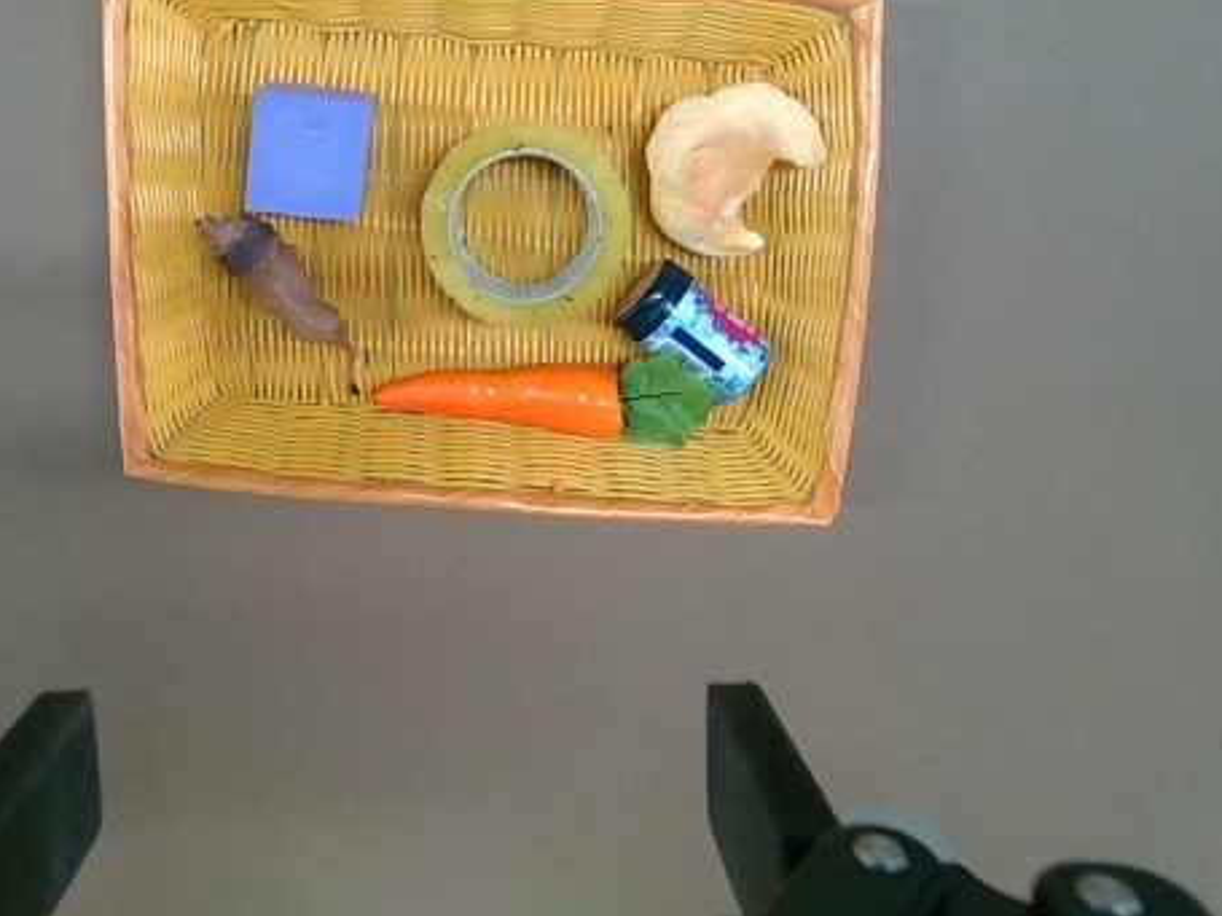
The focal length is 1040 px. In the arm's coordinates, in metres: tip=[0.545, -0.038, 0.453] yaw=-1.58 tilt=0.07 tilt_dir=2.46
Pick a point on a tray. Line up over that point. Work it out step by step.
Tray: at (482, 479)
Where the gripper would land: (477, 301)
Error right in the picture ≈ 0.002 m
Error up in the picture ≈ -0.094 m
Picture right, in the arm's axes = (cos(yaw), sin(yaw)) = (cos(-1.58), sin(-1.58)) = (-0.009, -1.000)
Picture up, in the arm's axes = (-sin(yaw), cos(yaw)) = (1.000, -0.009)
Move = error right × picture right + error up × picture up = 0.002 × (-0.009, -1.000) + (-0.094) × (1.000, -0.009) = (-0.094, -0.001) m
New position = tip + move = (0.545, -0.038) + (-0.094, -0.001) = (0.451, -0.039) m
Length of the move = √((-0.094)² + (-0.001)²) = 0.094 m
Lined up before moving (within 0.02 m)? 0.094 ≥ 0.02, so no
